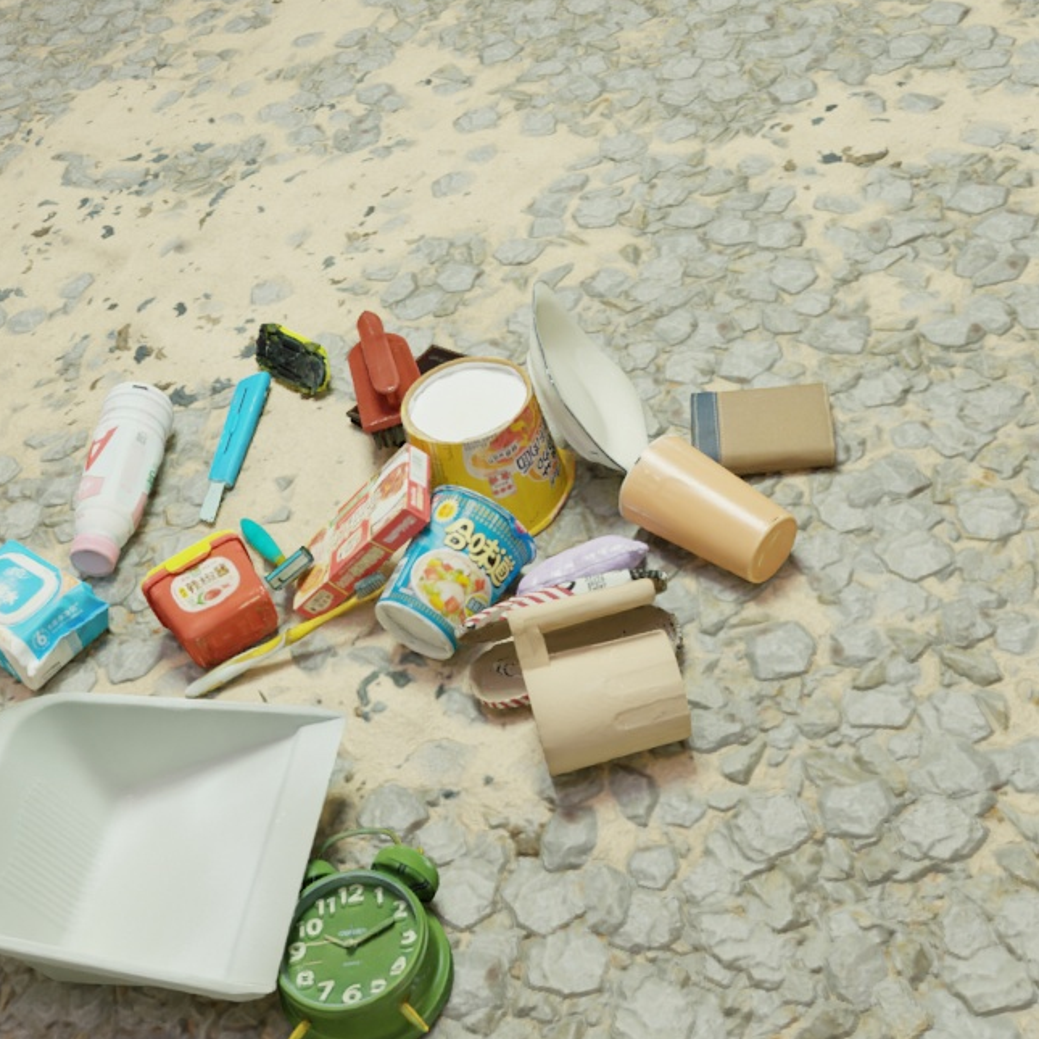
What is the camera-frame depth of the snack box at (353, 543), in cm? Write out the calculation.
Edges: (431, 461), (296, 614)
True size across the line of sight ~ 16.3 cm
Size in pixels = sqrt((431 - 296)**2 + (614 - 461)**2) = 204 px
Focal length ~ 1480 px
Distance = focal length * true size / size in pixels = 1480 * 16.3 / 204 = 118.3 cm
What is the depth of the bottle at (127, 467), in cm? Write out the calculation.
Edges: (147, 384), (87, 577)
True size across the line of sight ~ 18.3 cm
Size in pixels = sqrt((147 - 87)**2 + (577 - 384)**2) = 202 px
Distance = focal length * true size / size in pixels = 1480 * 18.3 / 202 = 134.1 cm
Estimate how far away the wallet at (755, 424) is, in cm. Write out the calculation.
Edges: (692, 436), (834, 426)
True size across the line of sight ~ 11.7 cm
Size in pixels = sqrt((834 - 692)**2 + (436 - 426)**2) = 142 px
Distance = focal length * true size / size in pixels = 1480 * 11.7 / 142 = 121.9 cm
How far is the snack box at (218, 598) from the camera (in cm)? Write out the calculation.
Edges: (185, 548), (241, 652)
True size across the line of sight ~ 9.6 cm
Size in pixels = sqrt((241 - 185)**2 + (652 - 548)**2) = 118 px
Distance = focal length * true size / size in pixels = 1480 * 9.6 / 118 = 120.4 cm
